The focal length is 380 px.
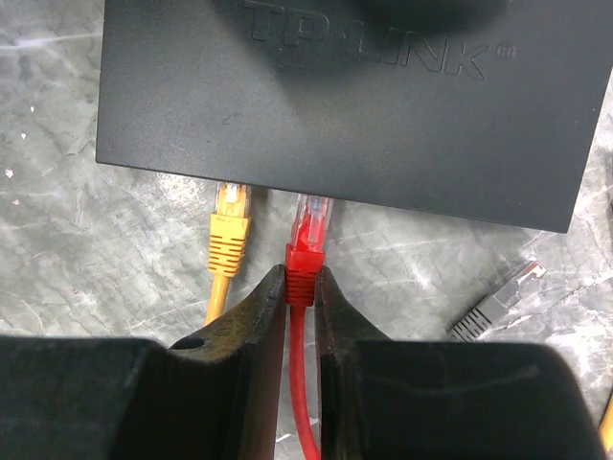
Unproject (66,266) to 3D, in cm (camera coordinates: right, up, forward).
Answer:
(-9.8, -1.5, 14.8)

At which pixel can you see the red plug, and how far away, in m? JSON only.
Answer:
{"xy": [305, 258], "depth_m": 0.137}

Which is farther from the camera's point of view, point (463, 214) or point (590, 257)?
point (590, 257)

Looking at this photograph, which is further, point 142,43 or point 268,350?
point 142,43

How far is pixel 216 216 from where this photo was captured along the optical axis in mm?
133

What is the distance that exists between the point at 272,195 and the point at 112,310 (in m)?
0.081

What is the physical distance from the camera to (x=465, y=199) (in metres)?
0.125

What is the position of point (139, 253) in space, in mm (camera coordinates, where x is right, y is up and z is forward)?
(-69, -10, 149)

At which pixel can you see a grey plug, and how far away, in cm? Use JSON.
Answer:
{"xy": [493, 301], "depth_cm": 14.6}

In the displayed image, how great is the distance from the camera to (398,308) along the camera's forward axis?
15.7 centimetres

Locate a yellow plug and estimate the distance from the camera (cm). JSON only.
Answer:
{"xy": [229, 230], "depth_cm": 13.4}

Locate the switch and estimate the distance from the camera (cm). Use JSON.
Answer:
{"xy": [345, 105], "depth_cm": 11.8}

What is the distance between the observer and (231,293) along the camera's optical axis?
153 mm

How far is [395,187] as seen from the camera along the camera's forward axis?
123mm

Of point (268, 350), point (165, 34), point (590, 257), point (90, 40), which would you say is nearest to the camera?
point (268, 350)

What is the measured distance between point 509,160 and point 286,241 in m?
0.084

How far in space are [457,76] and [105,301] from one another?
15.4 cm

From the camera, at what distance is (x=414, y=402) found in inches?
1.21

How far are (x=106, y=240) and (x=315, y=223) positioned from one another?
83 mm

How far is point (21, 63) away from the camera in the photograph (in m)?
0.135

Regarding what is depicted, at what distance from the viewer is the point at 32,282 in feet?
0.489
